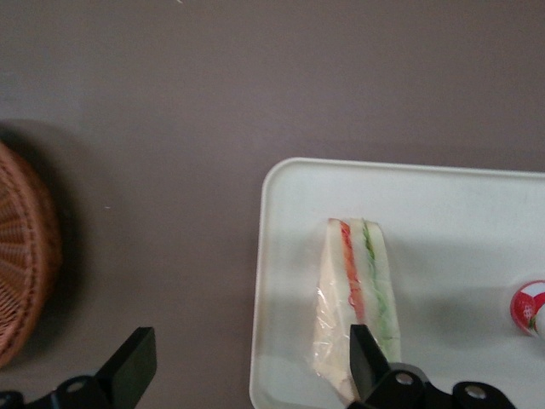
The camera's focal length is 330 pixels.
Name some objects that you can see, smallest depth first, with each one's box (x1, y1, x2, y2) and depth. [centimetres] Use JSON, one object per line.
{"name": "wrapped sandwich", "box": [313, 219, 400, 404], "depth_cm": 25.4}
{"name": "white tray", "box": [250, 158, 545, 409], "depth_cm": 29.4}
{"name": "brown wicker basket", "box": [0, 143, 61, 367], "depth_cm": 30.1}

